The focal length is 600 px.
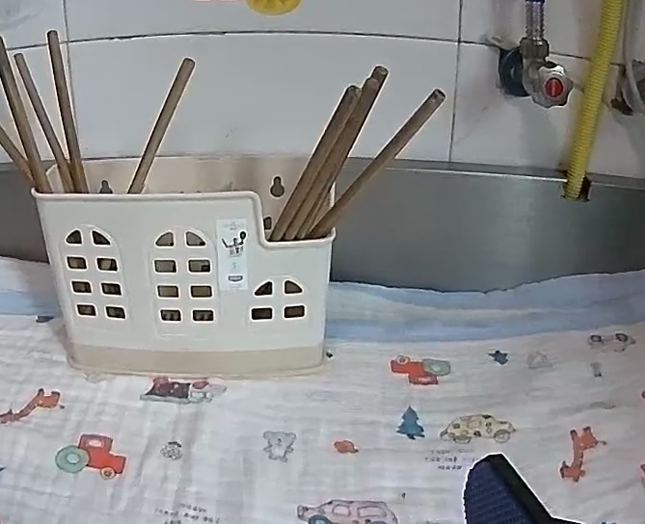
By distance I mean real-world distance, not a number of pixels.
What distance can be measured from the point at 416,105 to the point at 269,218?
0.17m

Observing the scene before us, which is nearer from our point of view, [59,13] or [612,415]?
[612,415]

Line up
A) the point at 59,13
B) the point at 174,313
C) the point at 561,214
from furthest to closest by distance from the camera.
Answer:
1. the point at 561,214
2. the point at 59,13
3. the point at 174,313

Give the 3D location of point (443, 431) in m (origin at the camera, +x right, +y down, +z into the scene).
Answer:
(0.082, 0.109, 0.375)

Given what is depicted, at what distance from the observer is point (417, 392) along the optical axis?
1.344ft

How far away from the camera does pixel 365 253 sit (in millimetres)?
523

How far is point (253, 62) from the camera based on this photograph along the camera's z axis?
1.544 ft

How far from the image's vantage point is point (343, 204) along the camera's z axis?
1.183ft

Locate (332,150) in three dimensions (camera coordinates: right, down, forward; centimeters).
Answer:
(0.6, -5.8, 30.9)

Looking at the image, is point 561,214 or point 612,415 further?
point 561,214

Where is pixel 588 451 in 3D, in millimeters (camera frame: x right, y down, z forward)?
(184, 122, 359)

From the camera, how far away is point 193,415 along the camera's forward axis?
37.5cm

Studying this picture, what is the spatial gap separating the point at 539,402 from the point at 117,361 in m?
0.31

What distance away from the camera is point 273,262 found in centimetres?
37.8

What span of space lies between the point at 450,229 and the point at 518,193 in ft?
0.23

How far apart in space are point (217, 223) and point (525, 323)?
0.956ft

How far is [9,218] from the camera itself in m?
0.49

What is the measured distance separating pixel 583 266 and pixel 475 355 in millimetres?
178

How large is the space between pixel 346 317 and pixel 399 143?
0.678 feet

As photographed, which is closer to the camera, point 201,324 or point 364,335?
point 201,324

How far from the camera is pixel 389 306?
19.99 inches

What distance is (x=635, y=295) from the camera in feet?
1.75

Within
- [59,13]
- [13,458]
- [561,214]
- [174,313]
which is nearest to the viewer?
[13,458]
